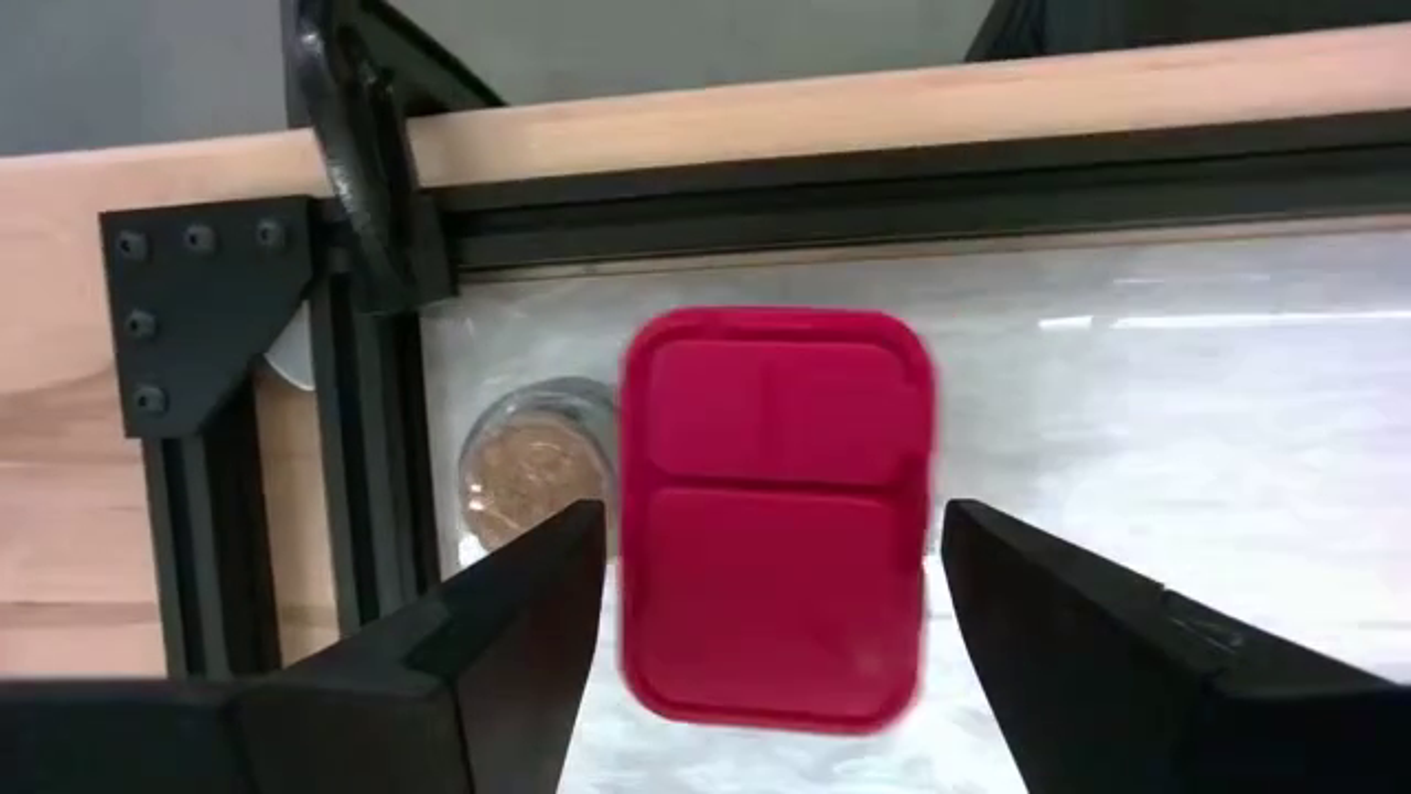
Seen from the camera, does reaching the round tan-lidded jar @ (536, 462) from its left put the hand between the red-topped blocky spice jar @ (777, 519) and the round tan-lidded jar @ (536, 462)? No.
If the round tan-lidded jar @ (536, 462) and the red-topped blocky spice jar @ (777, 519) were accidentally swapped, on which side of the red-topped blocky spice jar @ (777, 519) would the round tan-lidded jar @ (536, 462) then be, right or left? Right.
